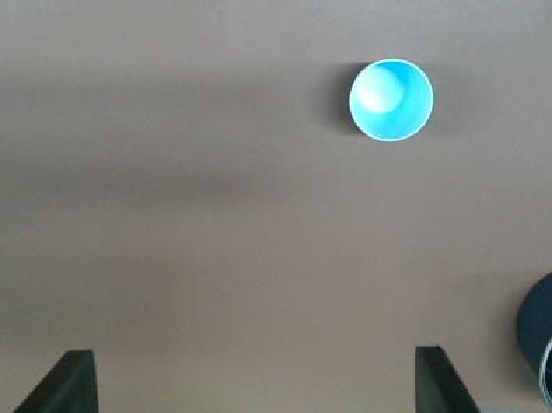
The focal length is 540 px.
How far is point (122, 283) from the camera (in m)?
0.644
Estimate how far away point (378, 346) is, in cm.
65.6
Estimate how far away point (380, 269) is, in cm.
62.8
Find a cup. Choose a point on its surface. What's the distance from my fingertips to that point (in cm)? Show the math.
Where the fingertips would meet: at (257, 354), depth ≈ 16.4 cm
Cup: at (391, 95), depth ≈ 57.1 cm
Forward = object depth − fingertip depth = 57.1 − 16.4 = 40.7 cm
Right of the fingertips ≈ 11.4 cm
Down from the fingertips ≈ -12.5 cm
Distance = √(forward² + right² + down²) = √(40.7² + 11.4² + (-12.5)²) = 44.1 cm
